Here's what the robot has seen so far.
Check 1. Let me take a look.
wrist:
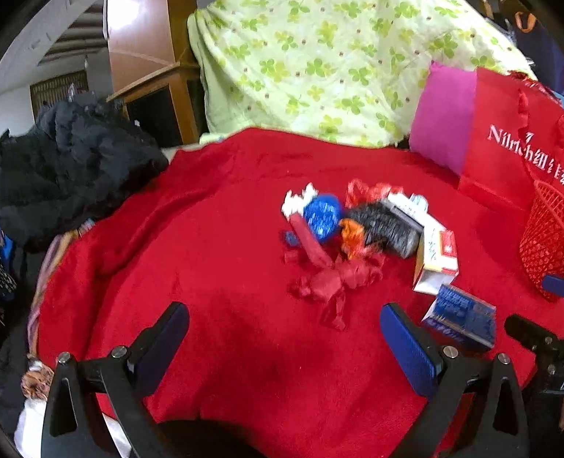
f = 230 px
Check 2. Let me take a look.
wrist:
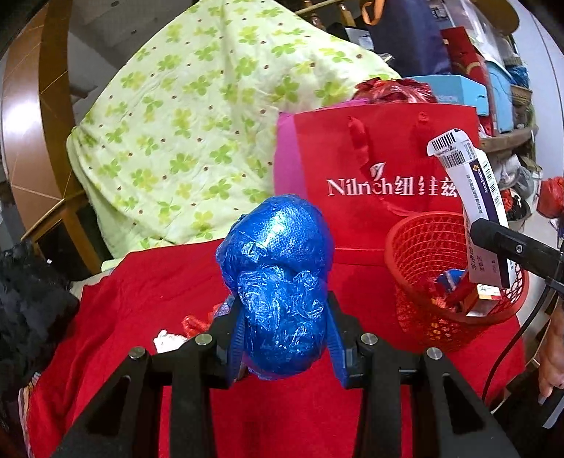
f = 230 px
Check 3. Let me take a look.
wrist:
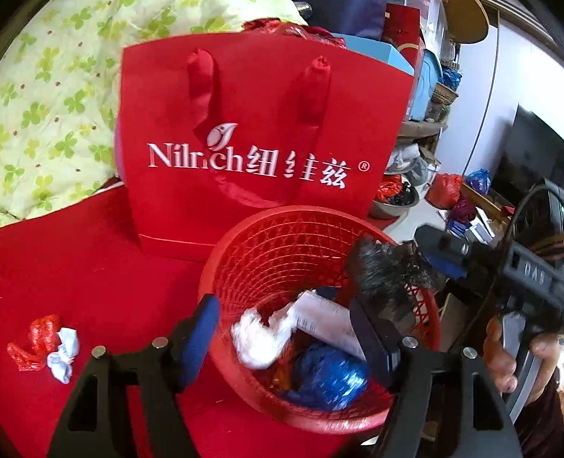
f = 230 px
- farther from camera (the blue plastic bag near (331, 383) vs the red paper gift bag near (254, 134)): the red paper gift bag
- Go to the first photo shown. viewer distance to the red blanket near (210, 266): 34.0 cm
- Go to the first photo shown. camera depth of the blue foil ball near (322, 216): 33.6 cm
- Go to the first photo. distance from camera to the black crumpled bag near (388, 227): 30.1 cm
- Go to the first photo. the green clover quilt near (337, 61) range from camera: 78.7 cm
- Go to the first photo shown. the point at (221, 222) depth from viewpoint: 43.5 cm
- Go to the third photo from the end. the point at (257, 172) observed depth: 60.1 cm
